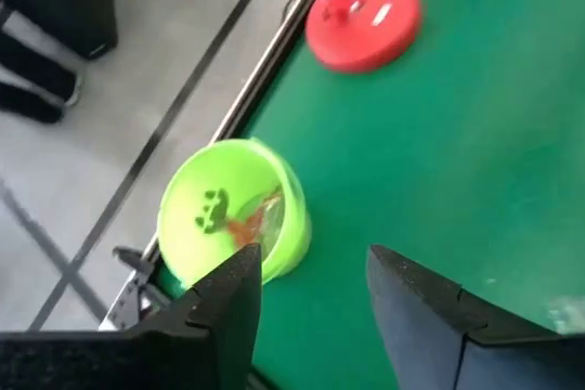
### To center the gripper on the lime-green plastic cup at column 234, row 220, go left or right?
left

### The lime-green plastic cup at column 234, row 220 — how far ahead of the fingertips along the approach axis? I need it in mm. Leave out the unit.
305

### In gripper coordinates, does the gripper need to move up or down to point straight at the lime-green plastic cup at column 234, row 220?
down

